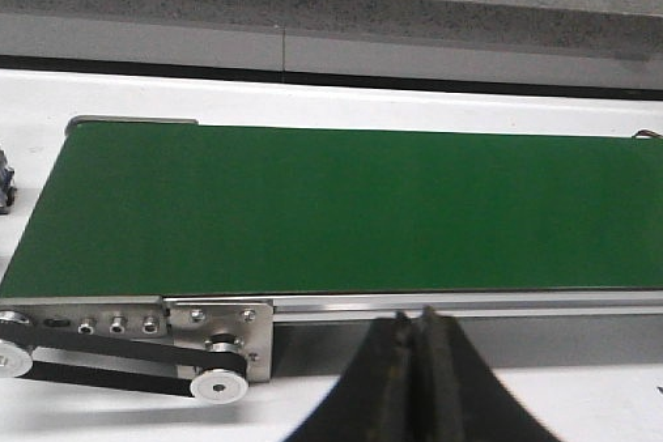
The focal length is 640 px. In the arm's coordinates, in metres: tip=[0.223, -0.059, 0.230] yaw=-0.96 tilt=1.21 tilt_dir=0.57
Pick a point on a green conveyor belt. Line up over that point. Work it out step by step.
Green conveyor belt: pixel (152, 208)
Going straight down, the gripper lands: below the picture
Error right in the picture: about -0.124 m
Error up in the picture: about 0.211 m
Picture right, in the arm's axes = (cos(yaw), sin(yaw)) = (cos(-0.96), sin(-0.96)) = (0.574, -0.819)
Picture up, in the arm's axes = (-sin(yaw), cos(yaw)) = (0.819, 0.574)
Move = error right * picture right + error up * picture up = -0.124 * (0.574, -0.819) + 0.211 * (0.819, 0.574) = (0.102, 0.223) m
Goal = tip + move = (0.223, -0.059) + (0.102, 0.223) = (0.325, 0.164) m
Length of the move = sqrt(0.102^2 + 0.223^2) = 0.245 m
Lined up already (within 0.02 m)? 0.245 >= 0.02, so no
